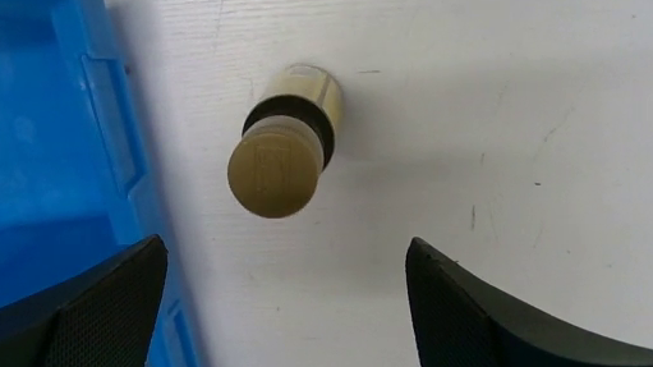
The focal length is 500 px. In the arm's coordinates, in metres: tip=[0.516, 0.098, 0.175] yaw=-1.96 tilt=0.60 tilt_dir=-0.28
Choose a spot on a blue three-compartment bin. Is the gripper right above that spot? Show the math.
Blue three-compartment bin: at (26, 182)
Spot straight below the gripper: (315, 142)
Error right in the picture ≈ -0.185 m
Error up in the picture ≈ -0.028 m
Picture right, in the arm's axes = (cos(yaw), sin(yaw)) = (cos(-1.96), sin(-1.96)) = (-0.379, -0.925)
Picture up, in the arm's axes = (-sin(yaw), cos(yaw)) = (0.925, -0.379)
Move = error right × picture right + error up × picture up = -0.185 × (-0.379, -0.925) + (-0.028) × (0.925, -0.379) = (0.044, 0.182) m
Target = tip + move = (0.516, 0.098) + (0.044, 0.182) = (0.560, 0.280) m
Distance to move = √(0.044² + 0.182²) = 0.187 m
Lined up (within 0.02 m)? 0.187 ≥ 0.02, so no
